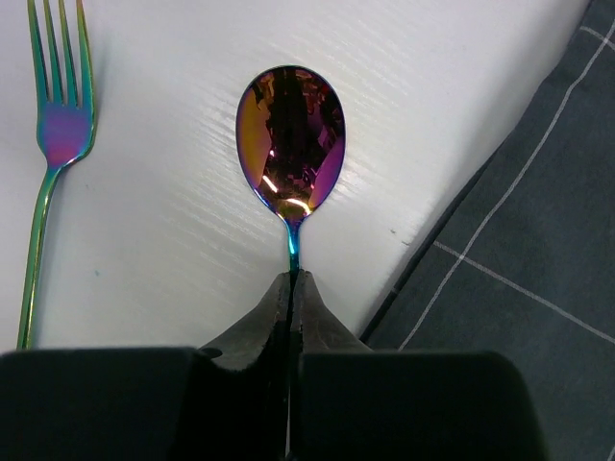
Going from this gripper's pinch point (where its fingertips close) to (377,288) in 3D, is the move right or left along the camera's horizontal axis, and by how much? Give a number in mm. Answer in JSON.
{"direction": "right", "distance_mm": 32}

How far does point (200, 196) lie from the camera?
0.151m

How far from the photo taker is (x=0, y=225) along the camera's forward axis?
0.511 ft

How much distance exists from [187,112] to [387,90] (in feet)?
0.259

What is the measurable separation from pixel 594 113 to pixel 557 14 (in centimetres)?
4.2

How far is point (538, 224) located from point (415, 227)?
4.4cm

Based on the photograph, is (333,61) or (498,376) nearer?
(498,376)

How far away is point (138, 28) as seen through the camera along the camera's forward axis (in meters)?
0.150

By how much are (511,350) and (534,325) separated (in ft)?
0.042

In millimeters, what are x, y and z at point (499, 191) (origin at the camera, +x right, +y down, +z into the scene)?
(69, -15, 137)

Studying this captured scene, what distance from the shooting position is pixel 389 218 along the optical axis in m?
0.148

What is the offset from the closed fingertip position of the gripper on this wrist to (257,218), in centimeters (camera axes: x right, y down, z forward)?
(-1.5, -2.5, 0.2)

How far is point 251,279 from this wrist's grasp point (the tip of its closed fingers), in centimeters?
1.8

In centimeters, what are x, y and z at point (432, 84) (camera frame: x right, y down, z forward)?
(4.7, -5.7, 14.5)

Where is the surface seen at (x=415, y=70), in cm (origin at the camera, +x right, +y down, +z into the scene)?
(4.1, -6.2, 14.5)

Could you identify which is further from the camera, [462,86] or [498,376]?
[462,86]

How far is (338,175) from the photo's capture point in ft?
0.461

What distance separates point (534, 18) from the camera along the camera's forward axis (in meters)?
0.142

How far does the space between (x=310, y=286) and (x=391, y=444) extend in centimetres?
10.0

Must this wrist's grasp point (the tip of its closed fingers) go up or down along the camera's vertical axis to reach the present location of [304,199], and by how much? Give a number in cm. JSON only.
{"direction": "up", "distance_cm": 3.2}

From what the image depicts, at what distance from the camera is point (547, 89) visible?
131mm

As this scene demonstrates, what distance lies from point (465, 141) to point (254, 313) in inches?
4.05

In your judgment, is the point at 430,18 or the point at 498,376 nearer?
the point at 498,376

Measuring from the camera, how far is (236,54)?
0.148 m

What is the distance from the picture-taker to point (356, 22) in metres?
0.145
